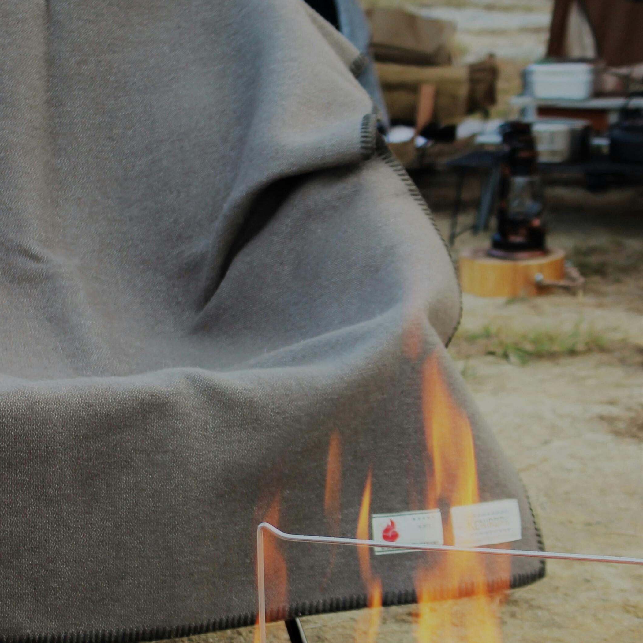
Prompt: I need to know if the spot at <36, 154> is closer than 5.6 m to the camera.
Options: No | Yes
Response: Yes

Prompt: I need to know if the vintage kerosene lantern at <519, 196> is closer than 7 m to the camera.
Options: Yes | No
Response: Yes

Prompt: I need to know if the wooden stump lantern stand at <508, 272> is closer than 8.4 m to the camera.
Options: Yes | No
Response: Yes

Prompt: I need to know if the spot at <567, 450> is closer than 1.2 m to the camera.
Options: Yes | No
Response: No

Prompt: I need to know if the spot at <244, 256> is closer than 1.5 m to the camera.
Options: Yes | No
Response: No

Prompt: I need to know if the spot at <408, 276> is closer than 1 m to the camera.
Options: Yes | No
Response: No

